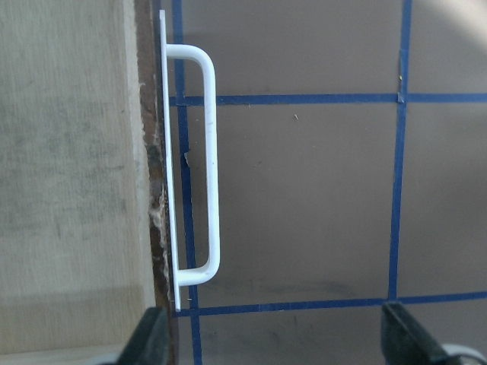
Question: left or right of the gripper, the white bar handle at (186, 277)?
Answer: Relative to the gripper, the white bar handle at (186, 277) is on the left.

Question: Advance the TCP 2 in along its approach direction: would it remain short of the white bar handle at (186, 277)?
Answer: yes

